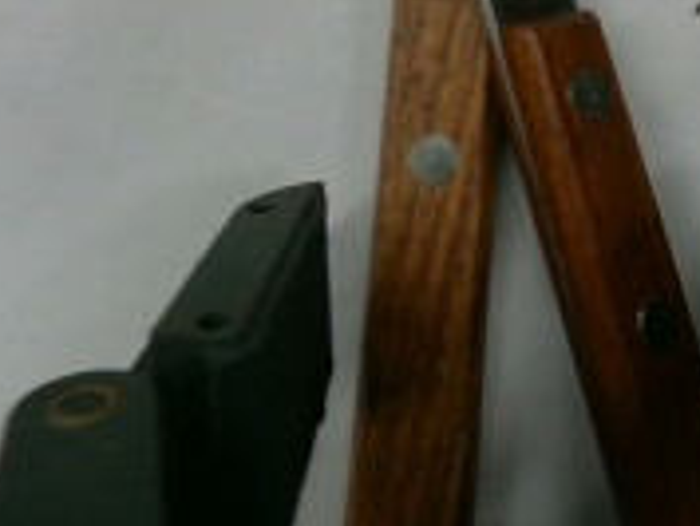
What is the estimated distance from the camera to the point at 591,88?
0.313 ft

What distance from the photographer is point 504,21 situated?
0.318 feet

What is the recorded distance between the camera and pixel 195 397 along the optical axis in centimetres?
7.0

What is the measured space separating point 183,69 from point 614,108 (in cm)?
5.9

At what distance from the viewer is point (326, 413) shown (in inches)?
4.78

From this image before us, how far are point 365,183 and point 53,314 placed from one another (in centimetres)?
4.8

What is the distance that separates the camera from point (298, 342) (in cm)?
8.4

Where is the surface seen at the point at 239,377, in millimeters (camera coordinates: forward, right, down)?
(68, -8, 9)

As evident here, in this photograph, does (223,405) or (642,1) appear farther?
(642,1)

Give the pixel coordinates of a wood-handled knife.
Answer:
[611, 286]

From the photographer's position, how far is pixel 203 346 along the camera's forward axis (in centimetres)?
6.9

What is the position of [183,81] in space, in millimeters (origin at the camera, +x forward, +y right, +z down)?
(120, -22, -25)

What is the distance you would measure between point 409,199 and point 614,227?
0.025 metres

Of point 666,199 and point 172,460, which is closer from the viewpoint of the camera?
point 172,460

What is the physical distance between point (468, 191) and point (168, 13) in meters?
0.049

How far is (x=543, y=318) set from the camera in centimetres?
11.3

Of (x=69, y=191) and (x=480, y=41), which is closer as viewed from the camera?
(x=480, y=41)

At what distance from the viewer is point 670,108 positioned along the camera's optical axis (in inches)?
4.19
